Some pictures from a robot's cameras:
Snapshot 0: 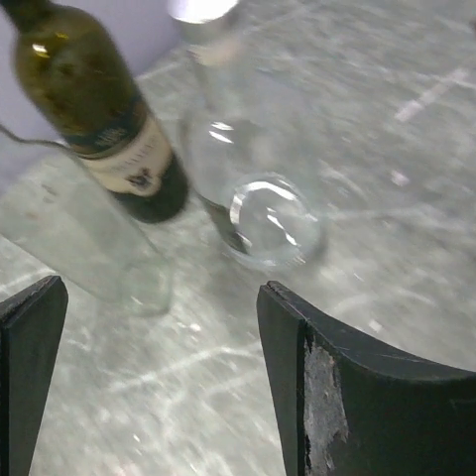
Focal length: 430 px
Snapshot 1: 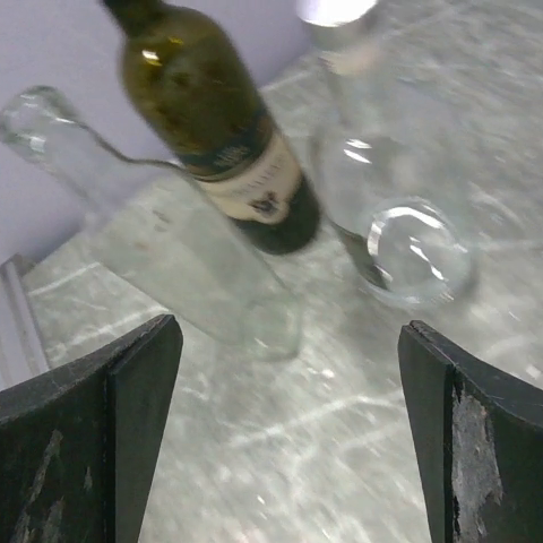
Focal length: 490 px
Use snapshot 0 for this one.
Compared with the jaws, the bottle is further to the left in the image.
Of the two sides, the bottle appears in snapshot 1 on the left.
